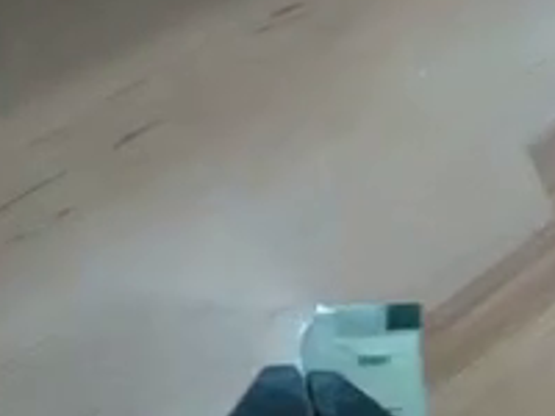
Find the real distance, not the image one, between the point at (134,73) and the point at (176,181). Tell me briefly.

1.7 centimeters or so.

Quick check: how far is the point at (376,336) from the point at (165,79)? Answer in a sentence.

I'd say 5.3 centimeters.

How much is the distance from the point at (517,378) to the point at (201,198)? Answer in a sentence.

That's roughly 6.6 centimeters.

